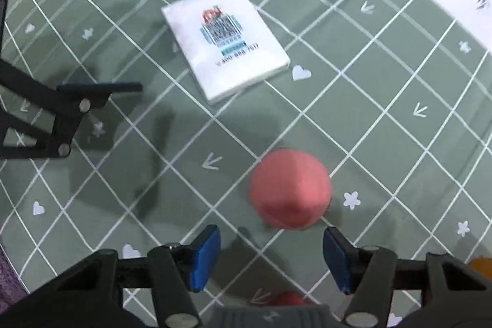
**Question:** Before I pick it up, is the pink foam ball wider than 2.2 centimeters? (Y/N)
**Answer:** Y.

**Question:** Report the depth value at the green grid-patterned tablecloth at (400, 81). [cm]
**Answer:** 23.1 centimeters.

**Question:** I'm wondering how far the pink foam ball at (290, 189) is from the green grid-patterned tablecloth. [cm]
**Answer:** 13.8 centimeters.

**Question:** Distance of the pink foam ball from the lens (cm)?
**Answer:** 17.4 centimeters.

